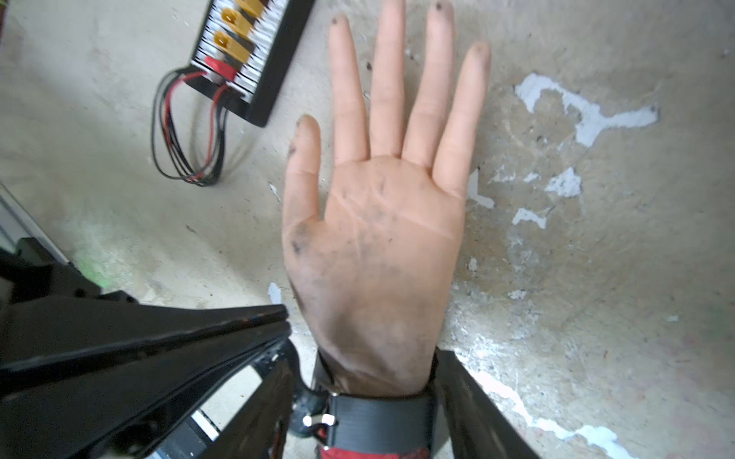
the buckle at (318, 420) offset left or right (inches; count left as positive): +0.8
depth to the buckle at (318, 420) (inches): 4.3
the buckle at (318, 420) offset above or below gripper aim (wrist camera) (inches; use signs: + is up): -1.2
